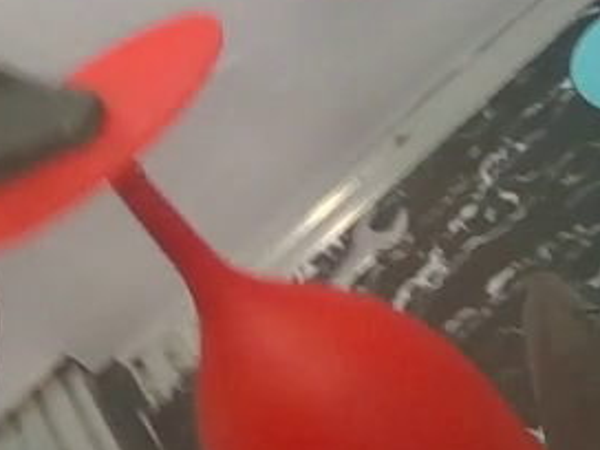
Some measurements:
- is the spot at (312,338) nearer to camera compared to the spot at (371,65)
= Yes
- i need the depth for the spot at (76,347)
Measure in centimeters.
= 88.1
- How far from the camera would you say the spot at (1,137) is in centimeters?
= 21.3
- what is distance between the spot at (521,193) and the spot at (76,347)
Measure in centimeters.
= 42.3
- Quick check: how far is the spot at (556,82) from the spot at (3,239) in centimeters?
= 68.2
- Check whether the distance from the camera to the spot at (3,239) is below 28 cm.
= Yes
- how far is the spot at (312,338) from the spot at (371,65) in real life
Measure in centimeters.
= 68.2
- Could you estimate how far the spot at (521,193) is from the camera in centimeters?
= 75.7
